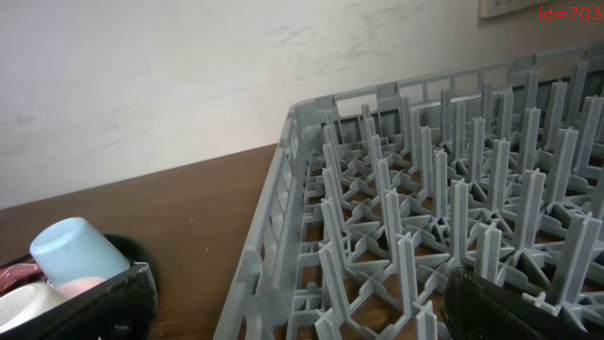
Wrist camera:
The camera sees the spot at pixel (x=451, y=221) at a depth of 0.26m.
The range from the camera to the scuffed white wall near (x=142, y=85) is 0.57m.
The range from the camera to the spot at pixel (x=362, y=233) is 0.32m.
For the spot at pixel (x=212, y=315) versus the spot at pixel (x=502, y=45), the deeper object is the spot at pixel (x=502, y=45).
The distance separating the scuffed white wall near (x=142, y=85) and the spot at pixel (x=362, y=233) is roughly 0.50m.
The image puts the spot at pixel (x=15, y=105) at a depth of 0.59m.
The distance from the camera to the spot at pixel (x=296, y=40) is 0.54m.
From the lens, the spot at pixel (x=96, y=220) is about 0.54m away.
